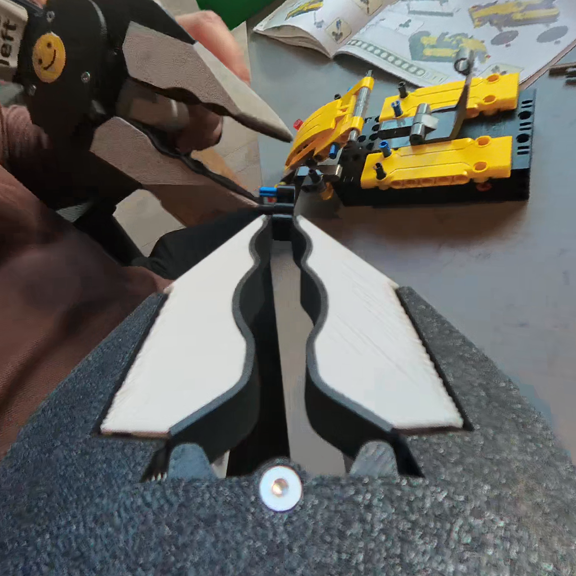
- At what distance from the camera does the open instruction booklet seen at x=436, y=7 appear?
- 277 mm.
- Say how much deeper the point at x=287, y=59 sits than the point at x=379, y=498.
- 319 mm.
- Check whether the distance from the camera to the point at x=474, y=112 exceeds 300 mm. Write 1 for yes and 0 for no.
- 0
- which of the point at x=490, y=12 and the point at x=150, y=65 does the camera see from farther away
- The point at x=490, y=12.
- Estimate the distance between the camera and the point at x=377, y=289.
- 98 mm.
